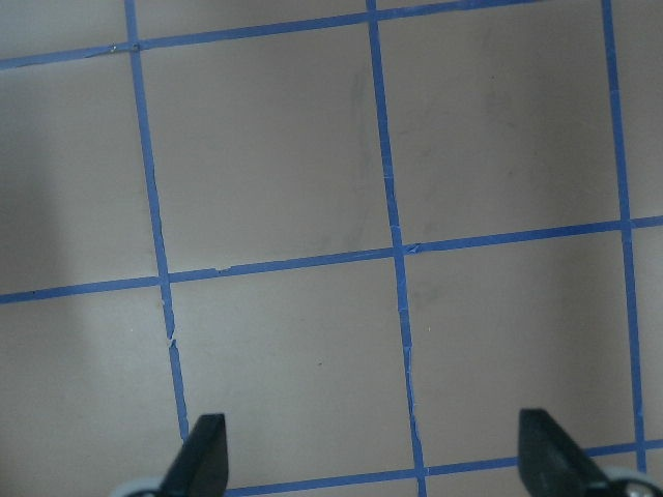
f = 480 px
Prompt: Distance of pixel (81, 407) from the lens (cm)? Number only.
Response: 50.4

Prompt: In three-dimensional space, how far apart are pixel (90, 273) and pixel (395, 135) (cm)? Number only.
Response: 34.3

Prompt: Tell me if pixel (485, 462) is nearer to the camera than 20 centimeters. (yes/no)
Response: no

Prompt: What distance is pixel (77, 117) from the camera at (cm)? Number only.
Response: 48.5

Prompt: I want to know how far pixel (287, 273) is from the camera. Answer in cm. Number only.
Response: 49.5

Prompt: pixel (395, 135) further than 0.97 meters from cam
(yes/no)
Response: no

